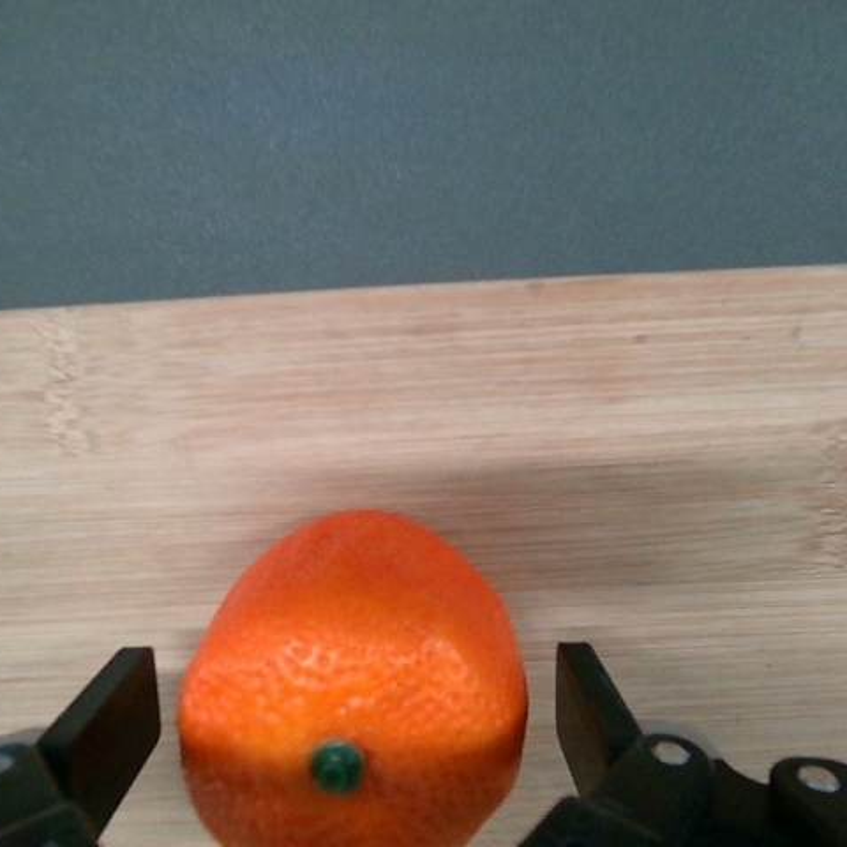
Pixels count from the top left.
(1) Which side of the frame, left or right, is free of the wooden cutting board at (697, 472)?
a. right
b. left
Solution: b
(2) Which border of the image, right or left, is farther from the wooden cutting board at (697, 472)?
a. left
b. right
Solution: a
